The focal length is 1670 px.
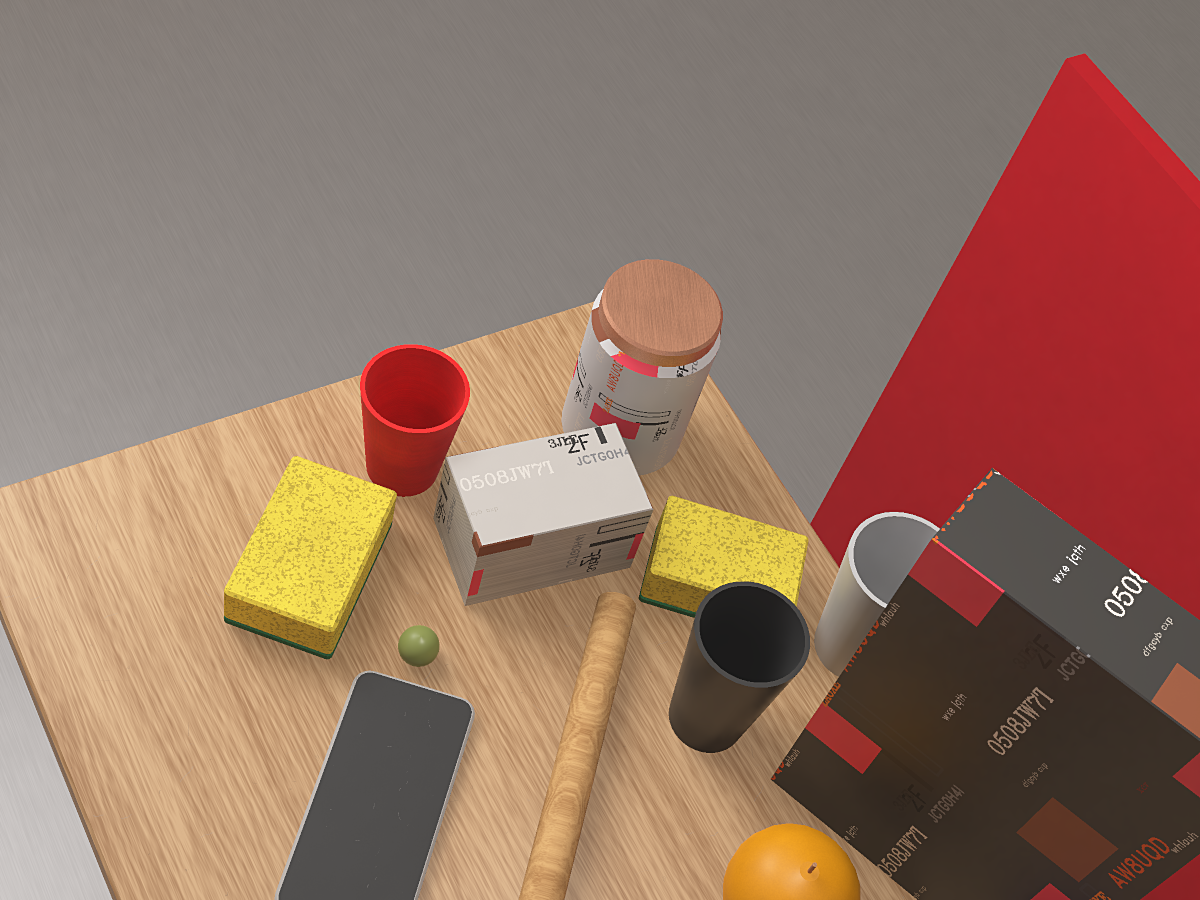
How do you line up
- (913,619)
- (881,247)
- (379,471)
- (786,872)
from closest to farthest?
(913,619), (786,872), (379,471), (881,247)

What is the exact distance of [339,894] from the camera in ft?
3.03

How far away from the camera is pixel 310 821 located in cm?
94.3

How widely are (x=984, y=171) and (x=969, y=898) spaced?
1.93 meters

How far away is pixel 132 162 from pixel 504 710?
5.240 ft

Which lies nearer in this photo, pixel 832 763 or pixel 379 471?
pixel 832 763

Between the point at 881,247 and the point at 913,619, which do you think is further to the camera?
the point at 881,247

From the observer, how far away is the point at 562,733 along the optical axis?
99.7cm

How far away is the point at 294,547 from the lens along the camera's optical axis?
3.300 feet

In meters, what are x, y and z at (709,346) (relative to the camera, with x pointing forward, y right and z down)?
(1.034, 0.068, -0.064)

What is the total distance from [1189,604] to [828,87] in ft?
5.14

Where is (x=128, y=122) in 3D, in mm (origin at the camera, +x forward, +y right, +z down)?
(2419, -682, -473)

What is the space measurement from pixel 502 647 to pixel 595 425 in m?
0.16

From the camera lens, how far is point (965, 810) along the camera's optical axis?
0.91 m

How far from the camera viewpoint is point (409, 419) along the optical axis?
1.09 m

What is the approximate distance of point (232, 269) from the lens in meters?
2.30

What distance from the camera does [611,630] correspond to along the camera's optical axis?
3.376ft

